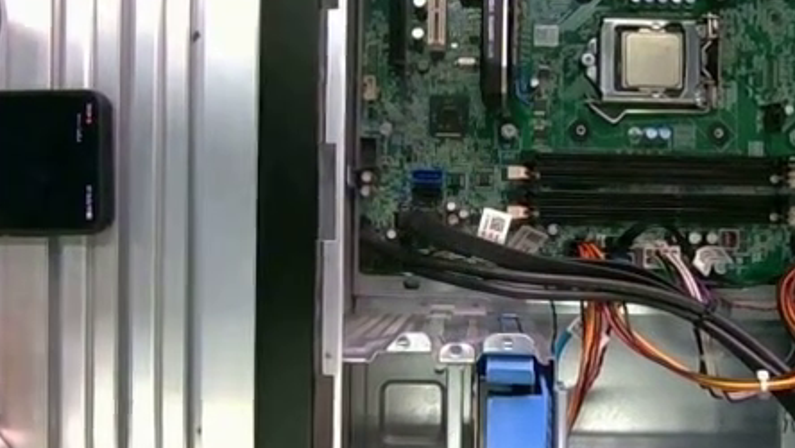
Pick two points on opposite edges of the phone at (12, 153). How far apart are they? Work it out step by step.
Physical size ≈ 7.8 cm
Opposite edges: (12, 92), (12, 233)
Size in the image = 233 - 92 = 141 px
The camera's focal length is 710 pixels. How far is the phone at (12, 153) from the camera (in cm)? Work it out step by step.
Distance = focal length * physical size / size in the image = 710 * 7.8 / 141 = 39.3 cm
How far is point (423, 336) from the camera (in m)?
0.246
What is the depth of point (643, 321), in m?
0.401
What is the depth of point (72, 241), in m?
0.399
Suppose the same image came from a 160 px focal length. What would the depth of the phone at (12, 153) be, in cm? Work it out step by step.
Distance = focal length * physical size / size in the image = 160 * 7.8 / 141 = 8.9 cm
